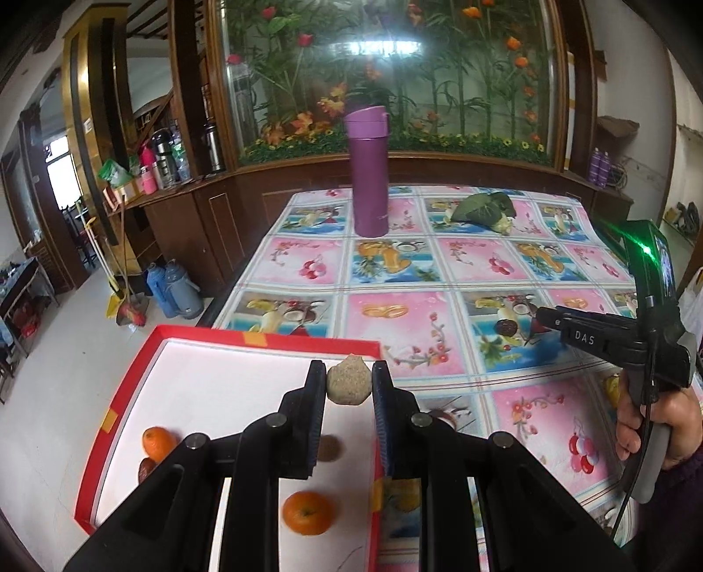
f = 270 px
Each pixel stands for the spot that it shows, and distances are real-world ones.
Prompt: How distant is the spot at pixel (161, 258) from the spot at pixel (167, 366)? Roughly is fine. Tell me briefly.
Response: Roughly 170 centimetres in a straight line.

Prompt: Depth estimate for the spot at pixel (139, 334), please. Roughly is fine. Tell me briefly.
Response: Somewhere near 141 centimetres.

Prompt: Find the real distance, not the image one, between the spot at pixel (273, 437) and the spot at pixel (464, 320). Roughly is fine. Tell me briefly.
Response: Straight line: 28 centimetres.

